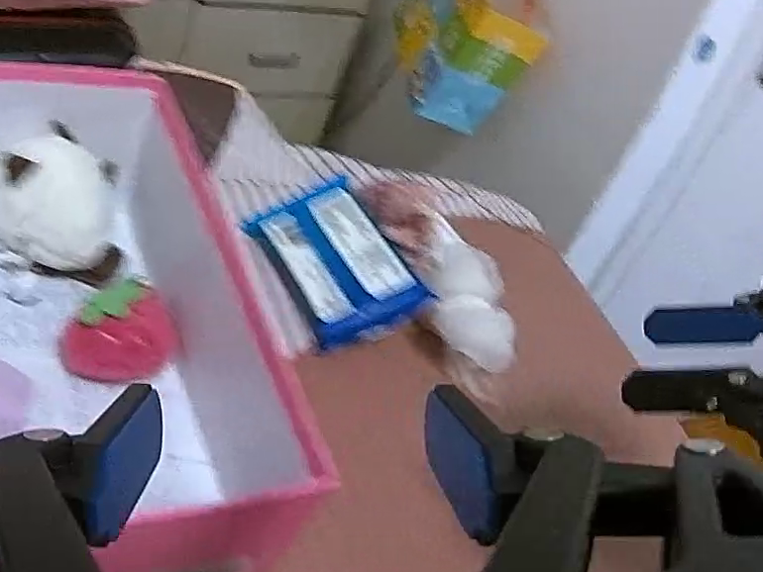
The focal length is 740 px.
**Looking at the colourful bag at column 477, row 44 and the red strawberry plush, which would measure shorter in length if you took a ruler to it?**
the red strawberry plush

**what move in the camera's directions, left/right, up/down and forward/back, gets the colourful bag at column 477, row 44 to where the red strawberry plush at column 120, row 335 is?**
13.4 inches left, then 11.9 inches down, then 22.2 inches back

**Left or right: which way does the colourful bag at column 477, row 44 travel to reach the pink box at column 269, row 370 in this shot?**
left

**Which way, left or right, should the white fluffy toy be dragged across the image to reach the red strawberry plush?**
left

